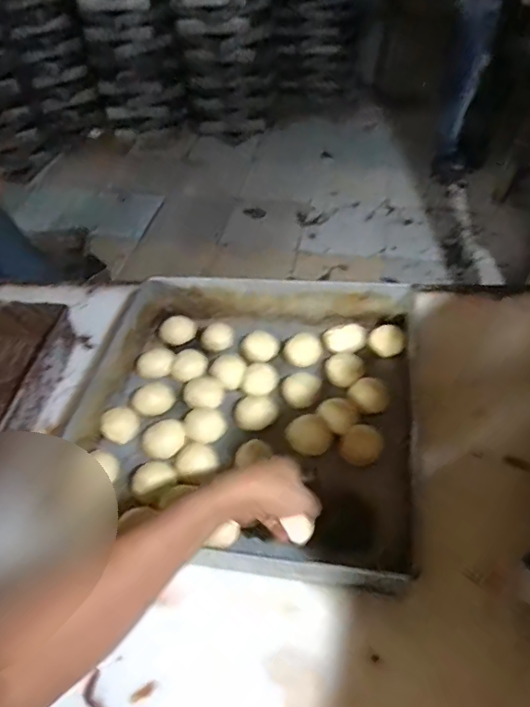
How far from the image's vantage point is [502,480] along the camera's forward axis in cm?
59.6

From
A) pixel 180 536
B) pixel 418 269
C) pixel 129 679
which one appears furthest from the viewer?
pixel 418 269

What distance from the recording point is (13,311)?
2.650 ft

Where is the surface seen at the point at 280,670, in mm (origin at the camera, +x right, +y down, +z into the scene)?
(15, 303, 497)

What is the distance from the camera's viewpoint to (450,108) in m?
2.451

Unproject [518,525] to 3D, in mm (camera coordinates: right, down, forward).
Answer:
(268, 182, 550)

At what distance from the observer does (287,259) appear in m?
2.359

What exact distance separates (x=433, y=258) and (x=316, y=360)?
152.1 cm

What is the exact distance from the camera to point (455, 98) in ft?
7.946

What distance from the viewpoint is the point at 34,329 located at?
0.834 metres

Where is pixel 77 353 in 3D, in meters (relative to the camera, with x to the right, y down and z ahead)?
(-0.292, -0.001, 0.807)

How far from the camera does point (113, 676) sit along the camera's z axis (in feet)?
1.653

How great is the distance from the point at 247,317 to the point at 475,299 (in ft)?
1.180

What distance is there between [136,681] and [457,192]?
247.6 cm

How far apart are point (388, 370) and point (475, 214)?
79.28 inches

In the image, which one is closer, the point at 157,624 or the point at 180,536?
the point at 180,536

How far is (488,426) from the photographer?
67.6cm

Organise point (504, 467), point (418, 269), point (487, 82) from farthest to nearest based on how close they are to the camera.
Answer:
1. point (487, 82)
2. point (418, 269)
3. point (504, 467)

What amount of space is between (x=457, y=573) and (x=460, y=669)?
0.285 feet

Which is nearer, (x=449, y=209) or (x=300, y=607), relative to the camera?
(x=300, y=607)

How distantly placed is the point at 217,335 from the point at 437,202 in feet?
6.795

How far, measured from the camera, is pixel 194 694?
49.1 centimetres

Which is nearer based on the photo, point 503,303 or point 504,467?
point 504,467
